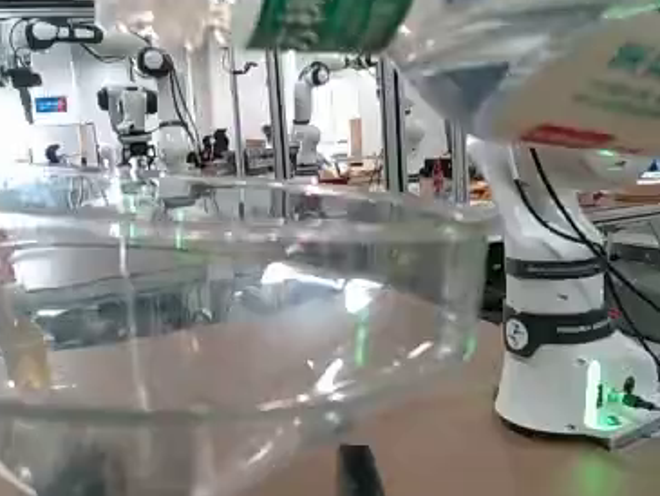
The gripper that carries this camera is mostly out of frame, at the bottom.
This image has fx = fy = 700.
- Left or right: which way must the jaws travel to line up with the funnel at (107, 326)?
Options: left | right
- left
